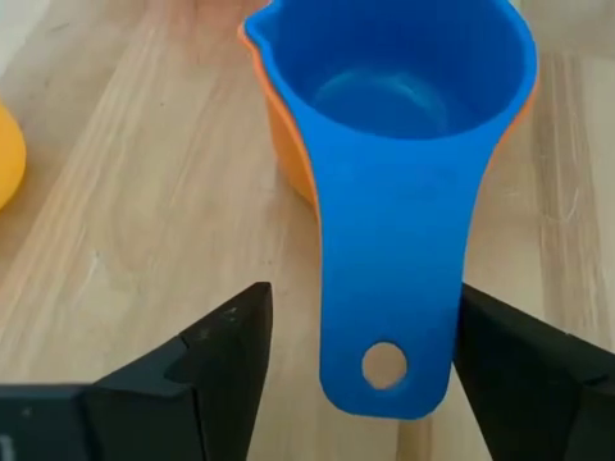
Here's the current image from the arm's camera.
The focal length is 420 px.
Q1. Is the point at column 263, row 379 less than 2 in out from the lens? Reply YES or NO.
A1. NO

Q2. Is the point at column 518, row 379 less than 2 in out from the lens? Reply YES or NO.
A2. NO

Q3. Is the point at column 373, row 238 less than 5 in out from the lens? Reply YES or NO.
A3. YES

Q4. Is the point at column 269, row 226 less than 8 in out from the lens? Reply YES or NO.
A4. YES

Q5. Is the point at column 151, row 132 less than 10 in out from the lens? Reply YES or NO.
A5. YES

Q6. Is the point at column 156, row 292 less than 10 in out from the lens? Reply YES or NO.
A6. YES

